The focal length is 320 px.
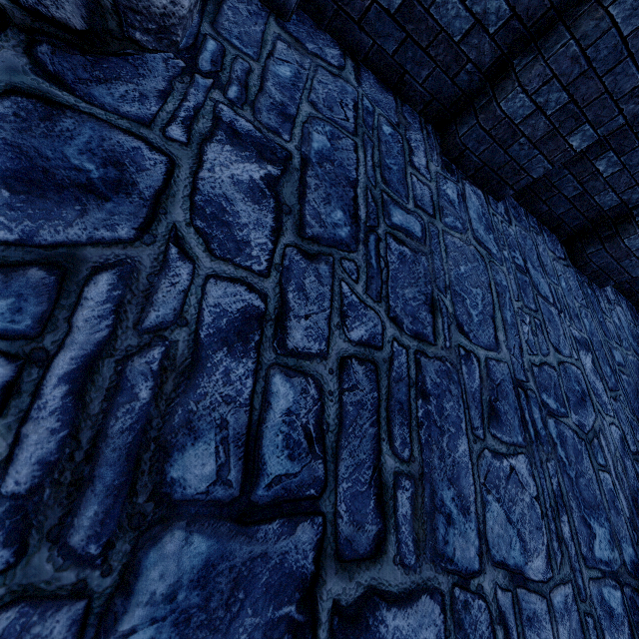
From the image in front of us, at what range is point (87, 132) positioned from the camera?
1171 mm

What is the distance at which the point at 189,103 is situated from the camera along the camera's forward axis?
1504 millimetres

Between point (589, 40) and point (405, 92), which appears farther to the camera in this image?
point (405, 92)

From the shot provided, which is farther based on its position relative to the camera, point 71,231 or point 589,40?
point 589,40

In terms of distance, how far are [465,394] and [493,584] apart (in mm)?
893

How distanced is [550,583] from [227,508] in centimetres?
190

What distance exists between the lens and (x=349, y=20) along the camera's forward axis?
2.57 meters

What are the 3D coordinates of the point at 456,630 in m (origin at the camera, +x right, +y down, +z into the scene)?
(0.55, 1.26, 1.29)

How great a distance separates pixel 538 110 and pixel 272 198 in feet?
8.74

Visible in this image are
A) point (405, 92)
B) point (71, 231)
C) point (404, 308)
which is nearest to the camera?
point (71, 231)

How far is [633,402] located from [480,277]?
2.91 metres

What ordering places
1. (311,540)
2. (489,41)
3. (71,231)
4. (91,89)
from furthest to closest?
(489,41)
(91,89)
(311,540)
(71,231)

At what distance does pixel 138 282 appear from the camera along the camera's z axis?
108 centimetres

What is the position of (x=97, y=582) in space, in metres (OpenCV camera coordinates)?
(-0.54, 0.64, 0.77)

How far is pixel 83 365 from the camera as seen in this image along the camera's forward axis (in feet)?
3.00

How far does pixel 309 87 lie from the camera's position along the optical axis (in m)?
2.17

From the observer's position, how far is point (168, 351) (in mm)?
1055

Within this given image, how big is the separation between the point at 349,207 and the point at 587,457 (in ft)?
8.83

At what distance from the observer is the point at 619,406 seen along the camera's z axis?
134 inches

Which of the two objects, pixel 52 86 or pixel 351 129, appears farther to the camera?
pixel 351 129

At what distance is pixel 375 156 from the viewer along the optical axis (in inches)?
92.7

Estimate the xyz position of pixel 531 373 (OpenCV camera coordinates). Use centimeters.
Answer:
(166, 43, 251)

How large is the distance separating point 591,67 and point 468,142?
0.91 metres
